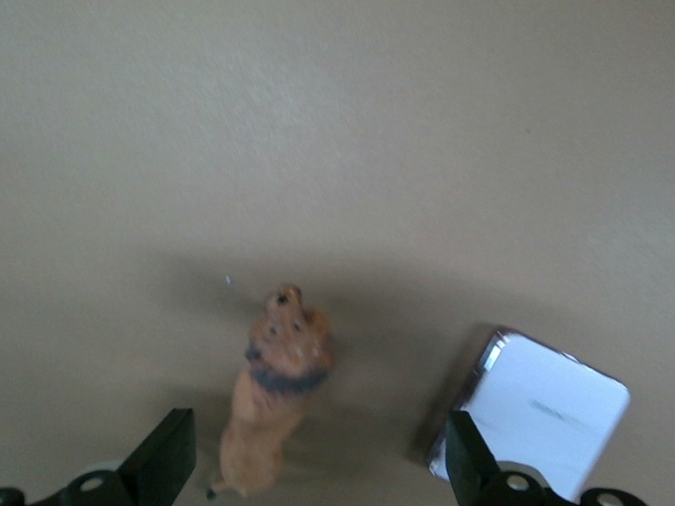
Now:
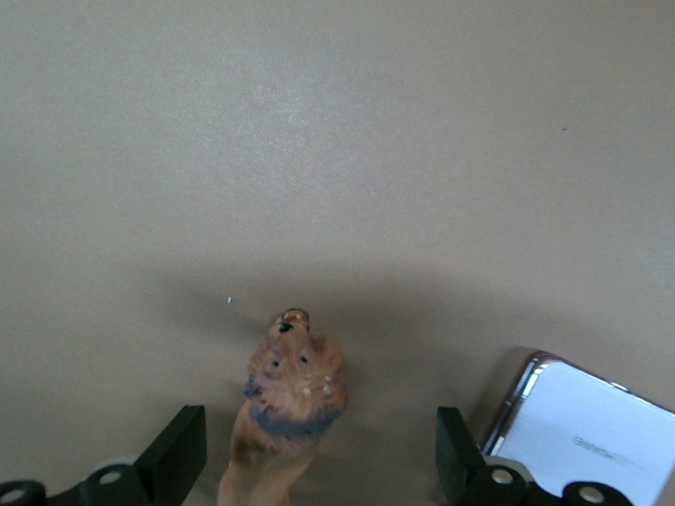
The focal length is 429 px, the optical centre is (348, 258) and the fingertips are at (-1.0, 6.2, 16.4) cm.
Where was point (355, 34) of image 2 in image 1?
[342, 41]
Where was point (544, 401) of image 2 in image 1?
[506, 371]
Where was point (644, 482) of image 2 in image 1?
[589, 438]
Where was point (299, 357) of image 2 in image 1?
[293, 326]
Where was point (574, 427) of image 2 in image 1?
[531, 392]
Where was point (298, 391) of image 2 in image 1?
[292, 354]
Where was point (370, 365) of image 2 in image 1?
[354, 339]
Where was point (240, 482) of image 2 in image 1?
[241, 433]
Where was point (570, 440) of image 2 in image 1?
[528, 404]
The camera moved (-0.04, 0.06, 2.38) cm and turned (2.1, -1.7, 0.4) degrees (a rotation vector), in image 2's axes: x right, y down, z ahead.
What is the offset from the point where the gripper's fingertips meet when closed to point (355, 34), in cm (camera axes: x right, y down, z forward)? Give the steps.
In image 1: (342, 41)
Lens distortion: small
With the camera's turn undone = (342, 41) rotated by (-2.1, 1.7, -0.4) degrees = (353, 60)
Disparity in y = 60 - 34 = 26 px
Pixels from centre = 60 - 258 = -198 px
Depth = (focal length × move down - pixels from centre × move ahead) / disparity = (429 × 0.06 - (-198) × 2.38) / 26 = (25.74 - (-471.24)) / 26 = 496.98 / 26 = 19.1 cm
Right of the camera = (x - centre x) × depth / focal length = (355 - 348) × 19.1 / 429 = 0.3 cm
Down from the camera = (y - centre y) × depth / focal length = (34 - 258) × 19.1 / 429 = -10.0 cm
From the fingertips = (right, down, depth) - fingertips = (0.3, -10.0, 19.1) - (-1.0, 6.2, 16.4) = (1.3, -16.2, 2.7) cm
Between the fingers? no
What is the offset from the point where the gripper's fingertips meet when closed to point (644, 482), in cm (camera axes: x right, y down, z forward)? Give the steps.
In image 1: (589, 438)
Lens distortion: small
With the camera's turn undone = (589, 438) rotated by (-2.1, 1.7, -0.4) degrees = (612, 458)
Disparity in x = 612 - 644 = -32 px
Pixels from centre = 612 - 348 = 264 px
Depth = (focal length × move right - pixels from centre × move ahead) / disparity = (429 × (-0.04) - 264 × 2.38) / (-32) = (-17.16 - 628.32) / (-32) = -645.48 / (-32) = 20.2 cm
Right of the camera ≈ 14.1 cm
Down from the camera ≈ 10.7 cm
From the fingertips = (right, down, depth) - fingertips = (14.1, 10.7, 20.2) - (-1.0, 6.2, 16.4) = (15.1, 4.5, 3.8) cm
Between the fingers? no
